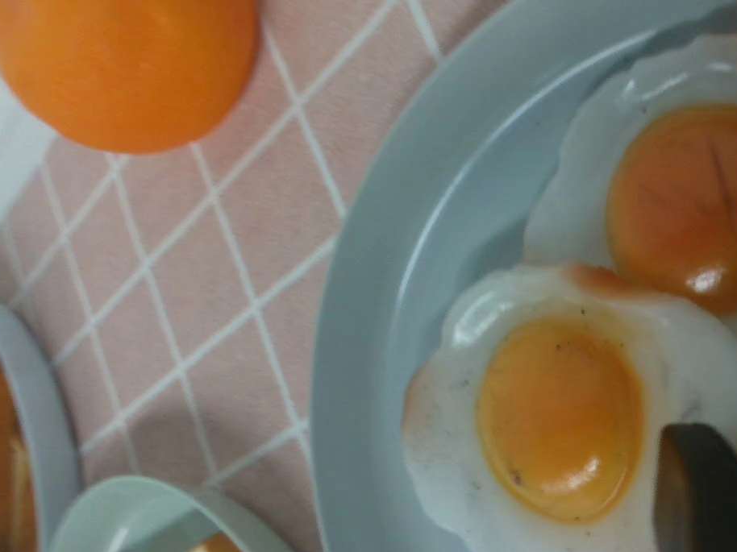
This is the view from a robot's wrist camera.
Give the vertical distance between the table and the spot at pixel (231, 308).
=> 0 mm
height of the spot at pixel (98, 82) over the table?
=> 38 mm
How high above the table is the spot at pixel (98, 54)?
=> 41 mm
